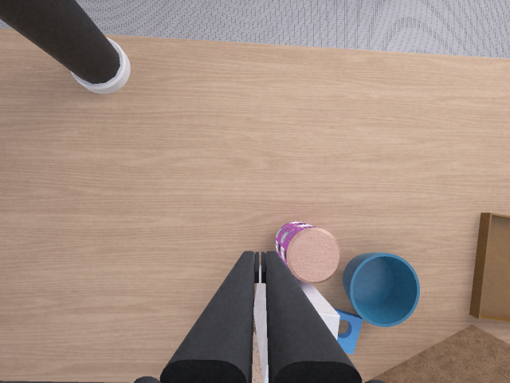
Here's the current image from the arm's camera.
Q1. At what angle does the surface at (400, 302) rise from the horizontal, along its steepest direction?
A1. ~79 degrees

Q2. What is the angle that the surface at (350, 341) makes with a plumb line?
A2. ~90 degrees

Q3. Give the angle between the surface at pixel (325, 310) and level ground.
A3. ~89 degrees

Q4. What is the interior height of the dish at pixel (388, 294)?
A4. ~4.6 centimetres

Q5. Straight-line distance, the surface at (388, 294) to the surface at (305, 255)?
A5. ~22.8 centimetres

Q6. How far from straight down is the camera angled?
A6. ~5 degrees

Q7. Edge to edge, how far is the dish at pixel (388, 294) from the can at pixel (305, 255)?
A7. ~5.4 centimetres

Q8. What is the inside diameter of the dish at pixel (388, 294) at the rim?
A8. ~10.5 centimetres

